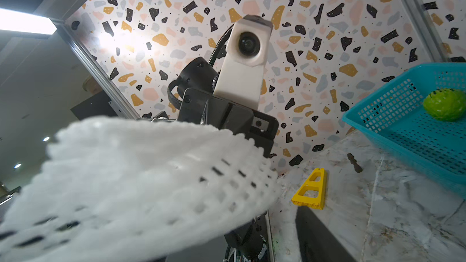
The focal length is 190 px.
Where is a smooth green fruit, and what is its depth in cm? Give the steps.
Location: (444, 104)
Opposite edges: (445, 88), (445, 120)
Span in pixels = 120 - 88 = 32 px
True span ≈ 7.0 cm
Distance from the camera = focal length · true span / span in pixels = 190 · 7.0 / 32 = 41.6 cm
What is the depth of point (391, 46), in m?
0.666
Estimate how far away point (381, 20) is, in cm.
65.3
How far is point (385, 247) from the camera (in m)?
0.352
